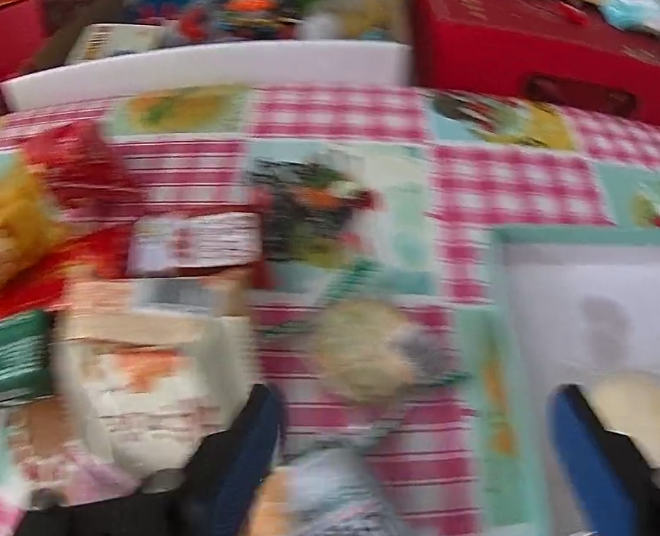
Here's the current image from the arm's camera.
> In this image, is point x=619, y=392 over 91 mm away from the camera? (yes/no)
Yes
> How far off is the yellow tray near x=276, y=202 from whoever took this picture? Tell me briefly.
I can't answer that: there isn't a yellow tray in the photo.
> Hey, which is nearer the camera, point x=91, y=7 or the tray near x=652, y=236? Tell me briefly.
The tray near x=652, y=236, I think.
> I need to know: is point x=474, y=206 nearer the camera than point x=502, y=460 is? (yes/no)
No
